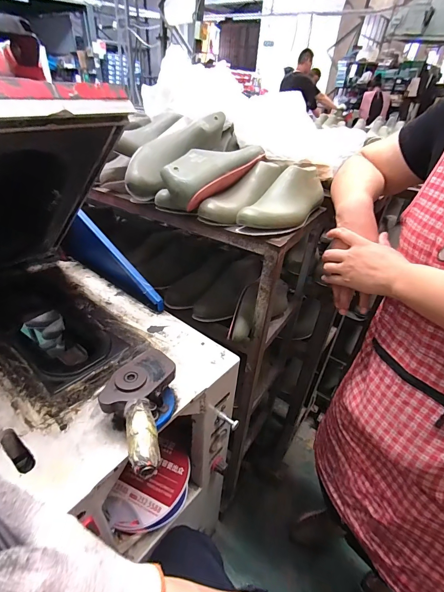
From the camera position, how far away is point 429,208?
457 mm

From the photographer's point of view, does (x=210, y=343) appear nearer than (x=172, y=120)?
Yes

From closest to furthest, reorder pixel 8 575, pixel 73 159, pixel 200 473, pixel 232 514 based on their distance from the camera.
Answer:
pixel 8 575, pixel 73 159, pixel 200 473, pixel 232 514

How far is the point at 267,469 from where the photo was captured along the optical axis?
43.89 inches

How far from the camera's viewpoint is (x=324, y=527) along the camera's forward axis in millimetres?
1015

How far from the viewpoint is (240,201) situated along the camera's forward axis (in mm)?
577

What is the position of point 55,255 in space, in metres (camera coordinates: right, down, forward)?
(-0.457, -0.111, 0.825)

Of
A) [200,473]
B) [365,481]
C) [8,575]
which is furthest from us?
[200,473]

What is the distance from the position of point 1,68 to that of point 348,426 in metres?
0.785

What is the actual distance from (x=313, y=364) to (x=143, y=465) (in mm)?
696

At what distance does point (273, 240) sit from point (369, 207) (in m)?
0.176

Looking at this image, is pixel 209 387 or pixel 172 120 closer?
pixel 209 387

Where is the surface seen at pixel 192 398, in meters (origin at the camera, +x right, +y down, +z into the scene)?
(-0.048, 0.167, 0.485)

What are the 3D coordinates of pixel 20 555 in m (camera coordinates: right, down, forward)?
(-0.120, 0.154, 0.173)

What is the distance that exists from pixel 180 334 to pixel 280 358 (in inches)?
17.23

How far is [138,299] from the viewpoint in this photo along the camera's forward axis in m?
0.675

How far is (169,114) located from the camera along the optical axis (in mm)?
710

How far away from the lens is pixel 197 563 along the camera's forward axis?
1.967 ft

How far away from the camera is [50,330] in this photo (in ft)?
4.194

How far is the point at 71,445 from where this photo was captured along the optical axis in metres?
0.407

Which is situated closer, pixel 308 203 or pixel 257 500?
pixel 308 203

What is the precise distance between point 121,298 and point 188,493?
1.574 ft

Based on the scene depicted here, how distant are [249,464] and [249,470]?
0.022 meters
